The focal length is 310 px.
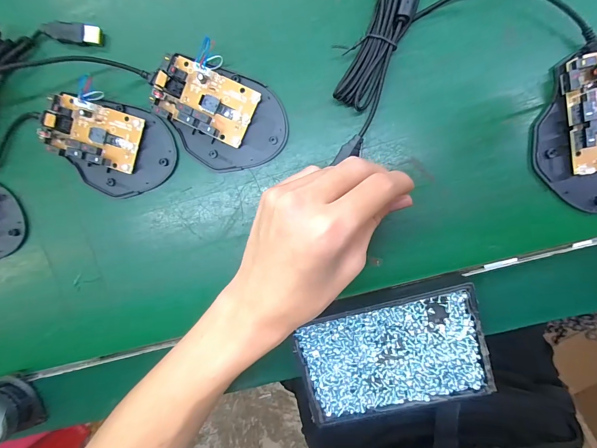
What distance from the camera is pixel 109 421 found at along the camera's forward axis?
0.234 meters

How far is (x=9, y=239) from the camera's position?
0.257m

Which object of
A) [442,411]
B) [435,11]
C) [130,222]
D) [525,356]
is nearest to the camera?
[435,11]

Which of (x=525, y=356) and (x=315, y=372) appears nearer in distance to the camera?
(x=315, y=372)

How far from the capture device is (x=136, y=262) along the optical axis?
10.31 inches

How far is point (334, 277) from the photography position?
0.181 metres

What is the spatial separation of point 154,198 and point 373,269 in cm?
18.3

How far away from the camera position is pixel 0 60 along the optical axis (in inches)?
9.07

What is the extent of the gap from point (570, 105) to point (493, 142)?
50 millimetres

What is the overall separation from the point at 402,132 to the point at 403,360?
17.2cm

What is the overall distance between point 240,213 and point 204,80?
4.01 inches

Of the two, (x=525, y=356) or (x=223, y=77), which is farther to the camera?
(x=525, y=356)

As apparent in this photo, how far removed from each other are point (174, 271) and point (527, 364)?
16.44 inches

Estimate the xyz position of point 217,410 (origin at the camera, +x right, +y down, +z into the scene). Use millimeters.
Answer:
(-272, 623, 1025)

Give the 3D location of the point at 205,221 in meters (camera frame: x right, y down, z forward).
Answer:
(-0.075, -0.002, 0.246)

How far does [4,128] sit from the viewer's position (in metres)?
0.252

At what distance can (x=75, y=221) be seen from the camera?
0.258 meters

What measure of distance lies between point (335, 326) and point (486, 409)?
24.7cm

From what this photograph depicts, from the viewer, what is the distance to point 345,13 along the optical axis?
22.0 cm

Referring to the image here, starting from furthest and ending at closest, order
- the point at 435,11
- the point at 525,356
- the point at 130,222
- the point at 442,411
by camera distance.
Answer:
the point at 525,356 → the point at 442,411 → the point at 130,222 → the point at 435,11

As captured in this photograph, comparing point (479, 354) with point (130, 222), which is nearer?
point (479, 354)

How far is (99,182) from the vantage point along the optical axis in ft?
0.811

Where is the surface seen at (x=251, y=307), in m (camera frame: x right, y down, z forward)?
(-0.029, 0.051, 0.188)
